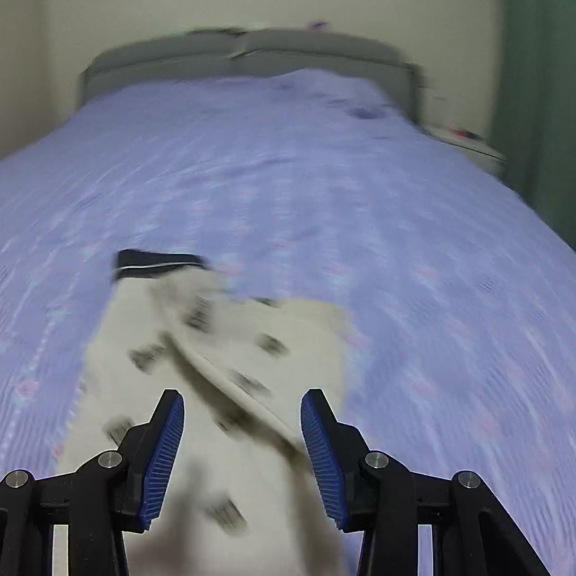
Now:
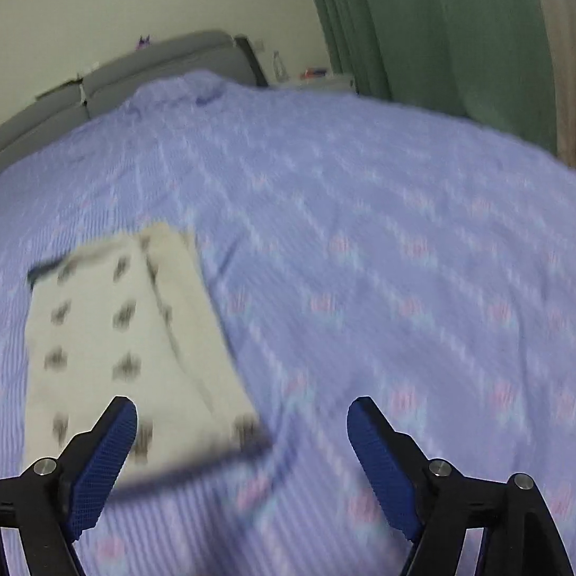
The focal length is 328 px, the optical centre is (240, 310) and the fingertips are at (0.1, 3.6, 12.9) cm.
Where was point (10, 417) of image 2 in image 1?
[35, 430]
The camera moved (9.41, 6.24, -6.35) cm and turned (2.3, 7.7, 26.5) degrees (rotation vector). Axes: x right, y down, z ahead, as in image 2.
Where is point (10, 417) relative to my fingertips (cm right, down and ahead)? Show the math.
Match in image 1: (35, 430)
Lens distortion: too large to triangulate
Estimated depth: about 23.3 cm
Right of the camera: about -21.0 cm
Down from the camera: about 9.7 cm
From the fingertips = (right, down, depth) - fingertips = (-21.0, 9.7, 23.3) - (0.1, 3.6, 12.9) = (-21.1, 6.1, 10.4) cm
Is that point where the fingertips would close? no
